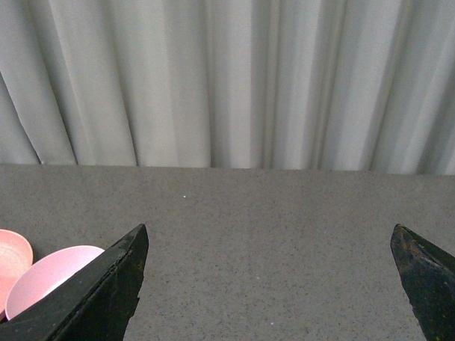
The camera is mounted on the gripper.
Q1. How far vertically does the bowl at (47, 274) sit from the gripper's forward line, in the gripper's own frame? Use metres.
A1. Should be 0.26 m down.

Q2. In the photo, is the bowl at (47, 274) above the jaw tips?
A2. No.

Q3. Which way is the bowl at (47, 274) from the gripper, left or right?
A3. Hmm, left.

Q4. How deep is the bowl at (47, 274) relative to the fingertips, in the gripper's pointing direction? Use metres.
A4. 0.19 m from the fingertips.

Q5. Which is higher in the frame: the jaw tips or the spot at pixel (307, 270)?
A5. The jaw tips are higher in the frame.

